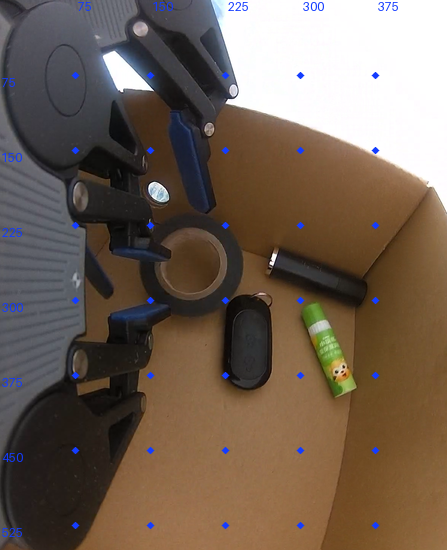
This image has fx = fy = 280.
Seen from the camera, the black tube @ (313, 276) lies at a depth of 19.9 cm.
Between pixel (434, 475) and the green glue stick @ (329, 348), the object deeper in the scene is the green glue stick @ (329, 348).
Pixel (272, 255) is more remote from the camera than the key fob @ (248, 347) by 3.2 cm.
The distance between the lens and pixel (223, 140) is 15.3 cm.
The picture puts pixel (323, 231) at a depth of 18.3 cm.
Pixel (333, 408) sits 16.4 cm from the camera.
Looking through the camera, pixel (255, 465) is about 13.9 cm away.
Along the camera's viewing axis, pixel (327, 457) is 14.4 cm out.
